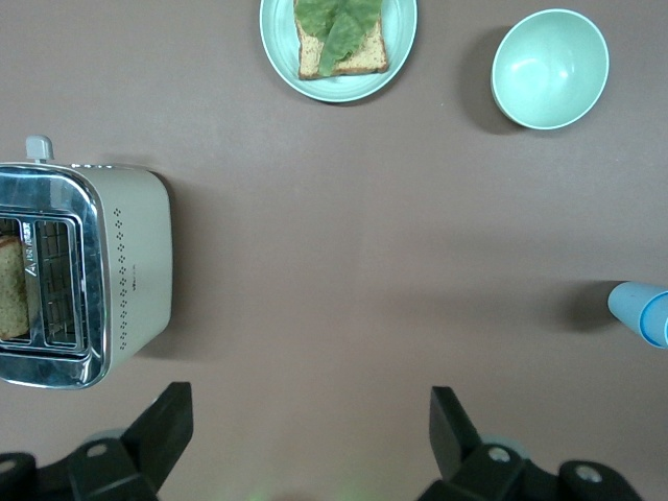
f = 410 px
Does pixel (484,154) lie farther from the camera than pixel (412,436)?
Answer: No
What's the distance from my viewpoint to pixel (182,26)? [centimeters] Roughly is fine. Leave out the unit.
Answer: 54
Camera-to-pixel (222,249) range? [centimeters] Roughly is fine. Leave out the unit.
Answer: 60
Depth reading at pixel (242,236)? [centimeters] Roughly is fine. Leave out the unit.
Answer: 59
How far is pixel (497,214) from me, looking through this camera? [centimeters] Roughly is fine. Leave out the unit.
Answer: 57
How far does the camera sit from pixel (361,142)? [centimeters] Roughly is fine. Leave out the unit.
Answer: 56
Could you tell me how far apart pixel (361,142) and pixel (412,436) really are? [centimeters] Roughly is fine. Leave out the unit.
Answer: 46
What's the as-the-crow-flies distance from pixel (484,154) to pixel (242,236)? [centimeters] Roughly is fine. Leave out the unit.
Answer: 36
